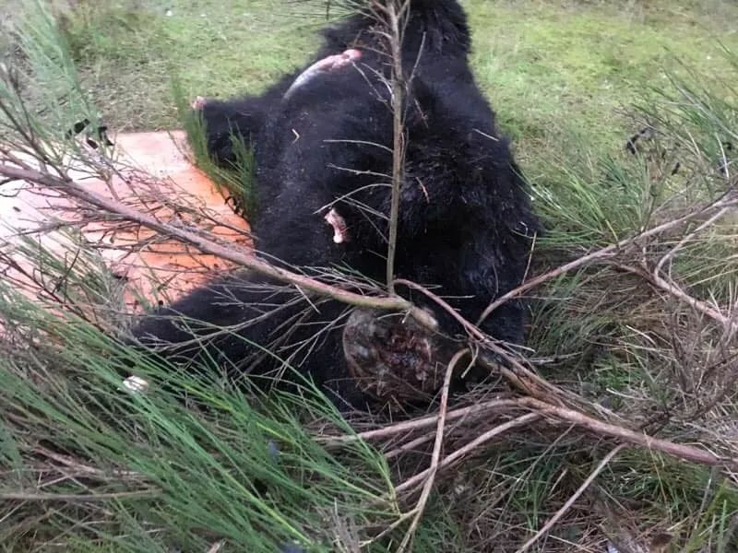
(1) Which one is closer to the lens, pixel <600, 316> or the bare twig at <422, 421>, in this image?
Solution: The bare twig at <422, 421>, by the look of it.
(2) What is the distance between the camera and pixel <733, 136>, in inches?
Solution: About 98.7 inches from the camera.
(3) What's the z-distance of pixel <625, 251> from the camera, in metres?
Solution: 2.393 metres from the camera.
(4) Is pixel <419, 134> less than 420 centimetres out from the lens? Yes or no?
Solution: Yes.
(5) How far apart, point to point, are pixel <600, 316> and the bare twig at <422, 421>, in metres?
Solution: About 0.710 metres.
